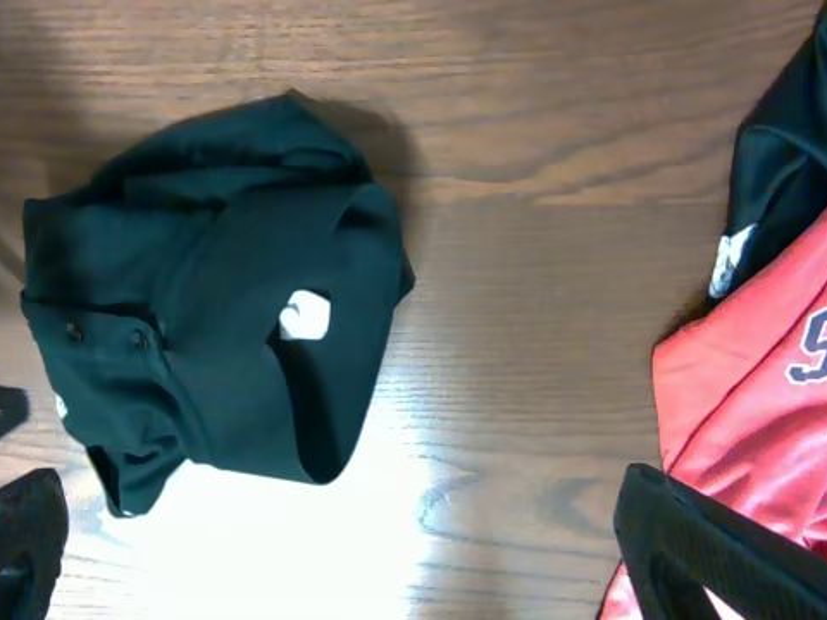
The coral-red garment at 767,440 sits 36.0 centimetres from the gripper's fingertips.
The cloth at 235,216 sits 22.6 centimetres from the gripper's fingertips.
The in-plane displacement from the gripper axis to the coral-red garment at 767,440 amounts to 26.1 centimetres right and 14.2 centimetres down.
